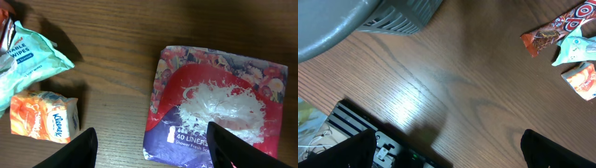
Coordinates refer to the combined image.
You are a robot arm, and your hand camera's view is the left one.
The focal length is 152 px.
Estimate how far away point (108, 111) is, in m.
0.202
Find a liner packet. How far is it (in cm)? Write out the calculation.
Location: (219, 107)
Edges: (151, 101), (281, 119)
Span in pixels = sqrt((281 - 151)**2 + (119 - 101)**2) = 131 px
Real span ~ 12.3 cm
Depth = focal length * real span / span in pixels = 152 * 12.3 / 131 = 14.3 cm
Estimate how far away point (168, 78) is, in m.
0.150
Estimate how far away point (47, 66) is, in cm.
17.6
